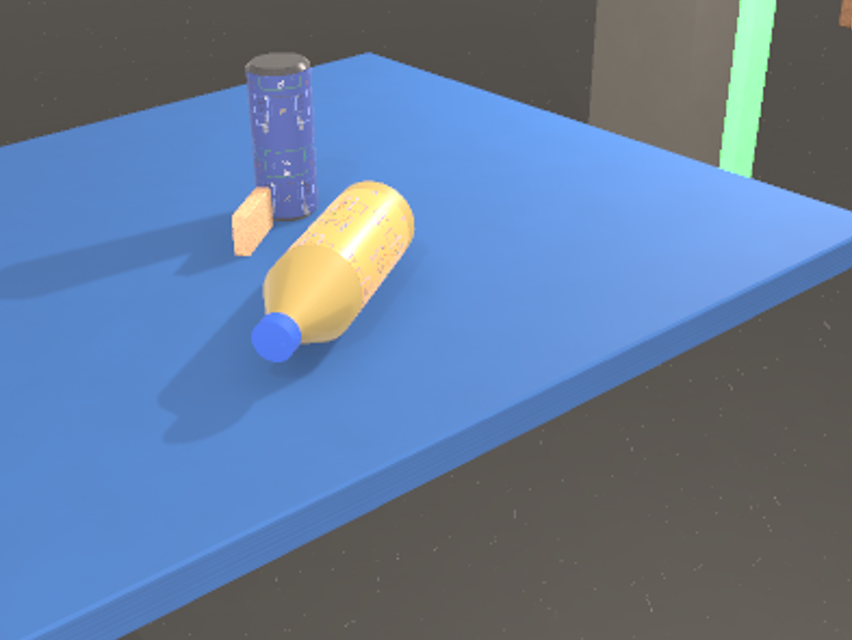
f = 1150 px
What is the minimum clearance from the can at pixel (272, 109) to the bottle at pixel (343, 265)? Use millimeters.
74 mm
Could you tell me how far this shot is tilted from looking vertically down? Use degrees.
61 deg
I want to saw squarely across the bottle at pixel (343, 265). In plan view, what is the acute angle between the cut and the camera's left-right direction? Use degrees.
17 deg
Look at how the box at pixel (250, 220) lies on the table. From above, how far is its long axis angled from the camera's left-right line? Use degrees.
78 deg
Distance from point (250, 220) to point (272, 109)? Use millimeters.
94 mm
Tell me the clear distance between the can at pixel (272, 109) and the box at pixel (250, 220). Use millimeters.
7 mm
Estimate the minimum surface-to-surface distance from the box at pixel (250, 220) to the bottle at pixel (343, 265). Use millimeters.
66 mm
